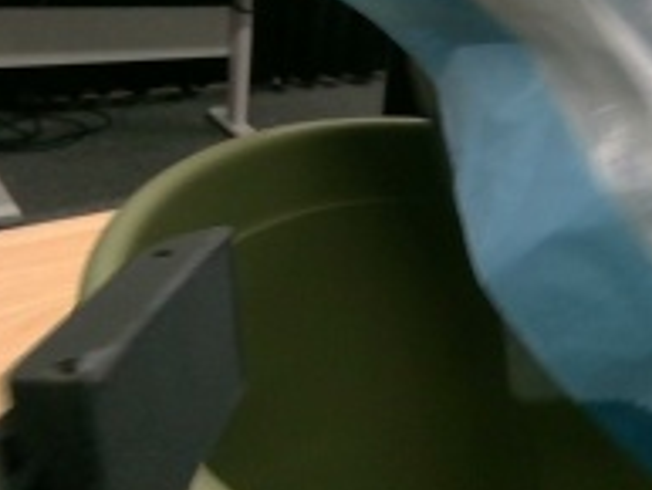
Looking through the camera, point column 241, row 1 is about 216.6 centimetres away.
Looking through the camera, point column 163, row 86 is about 264.0 centimetres away.
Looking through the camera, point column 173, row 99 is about 263.6 centimetres away.
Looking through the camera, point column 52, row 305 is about 49.0 centimetres away.
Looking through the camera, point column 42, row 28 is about 200.5 centimetres away.
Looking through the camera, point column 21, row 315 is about 47.8 centimetres away.
